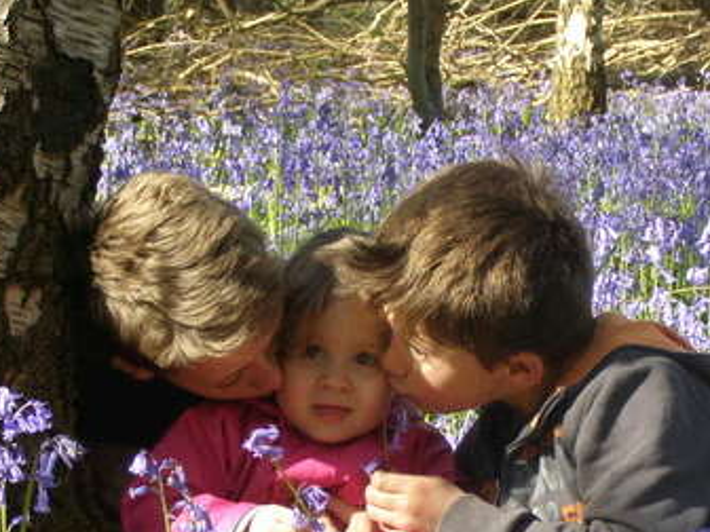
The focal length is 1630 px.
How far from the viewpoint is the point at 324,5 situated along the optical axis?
15.4 meters

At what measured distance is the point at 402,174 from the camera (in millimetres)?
7690

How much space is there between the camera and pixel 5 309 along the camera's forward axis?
10.6 feet

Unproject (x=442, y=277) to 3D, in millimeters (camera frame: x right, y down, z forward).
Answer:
(172, 23, 3200)

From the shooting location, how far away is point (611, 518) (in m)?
2.91

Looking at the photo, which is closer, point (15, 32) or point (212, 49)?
point (15, 32)

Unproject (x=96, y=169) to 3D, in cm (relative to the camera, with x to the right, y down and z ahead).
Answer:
(-54, -20, 348)

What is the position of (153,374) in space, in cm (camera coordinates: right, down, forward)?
(-44, 24, 359)

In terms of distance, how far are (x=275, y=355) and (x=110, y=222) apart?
1.46 feet

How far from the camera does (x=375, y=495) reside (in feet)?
10.2

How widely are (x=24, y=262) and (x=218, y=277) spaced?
381mm

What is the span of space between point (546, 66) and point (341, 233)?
39.3 feet

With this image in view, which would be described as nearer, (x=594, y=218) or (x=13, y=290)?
(x=13, y=290)

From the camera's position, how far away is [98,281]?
3410mm

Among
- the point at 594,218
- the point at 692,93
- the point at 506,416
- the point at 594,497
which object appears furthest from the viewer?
the point at 692,93

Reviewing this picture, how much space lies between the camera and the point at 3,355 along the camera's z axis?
128 inches

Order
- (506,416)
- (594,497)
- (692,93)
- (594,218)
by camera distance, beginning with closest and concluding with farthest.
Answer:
(594,497) < (506,416) < (594,218) < (692,93)

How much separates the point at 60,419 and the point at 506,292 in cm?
95

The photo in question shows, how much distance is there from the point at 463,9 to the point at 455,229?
13.5 metres

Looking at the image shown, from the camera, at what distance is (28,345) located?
10.8 ft

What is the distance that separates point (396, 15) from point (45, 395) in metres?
12.9

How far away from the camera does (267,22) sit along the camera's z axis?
15169mm

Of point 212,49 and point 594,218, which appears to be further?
point 212,49
